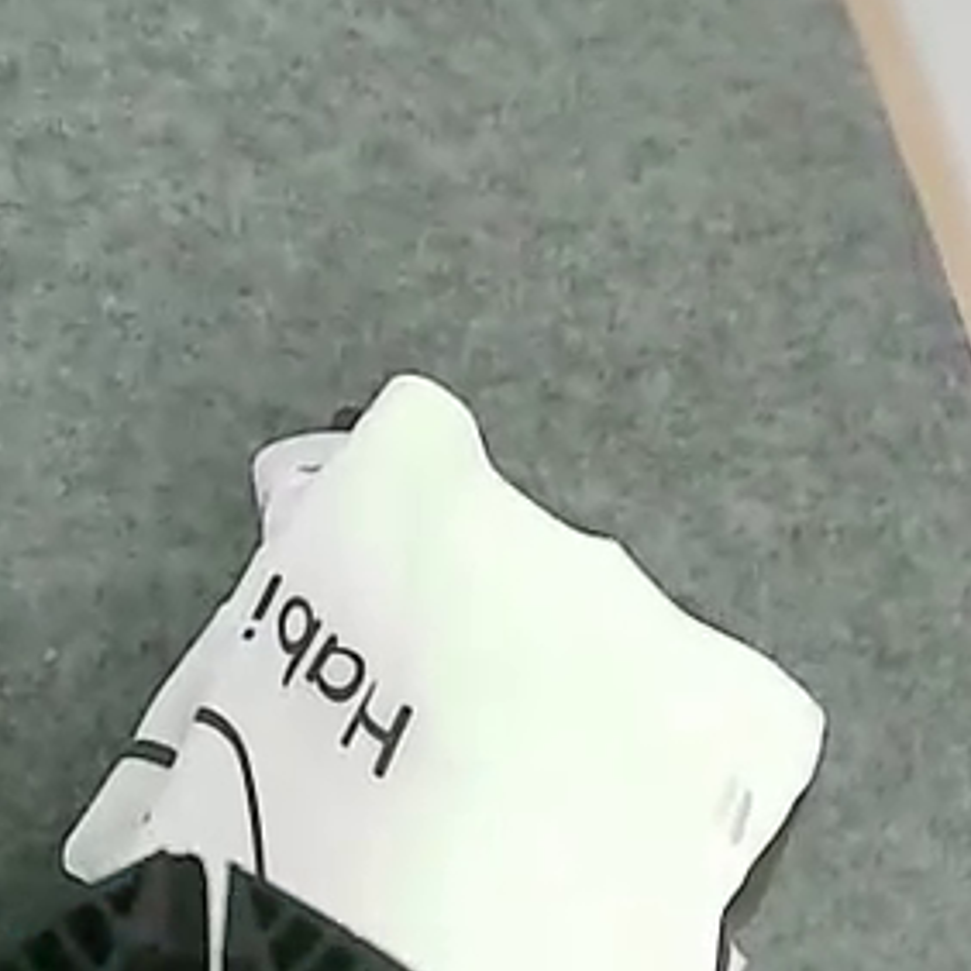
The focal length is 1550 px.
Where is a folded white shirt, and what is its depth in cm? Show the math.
Location: (521, 752)
Edge pixels: (218, 611), (746, 886)
Apparent span = sqrt((746 - 218)^2 + (886 - 611)^2) = 595 px
Actual span: about 13.9 cm
Distance = focal length * actual span / apparent span = 1550 * 13.9 / 595 = 36.2 cm
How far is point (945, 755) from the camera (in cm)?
45.2
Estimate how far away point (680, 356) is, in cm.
47.1
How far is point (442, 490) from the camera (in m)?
0.37
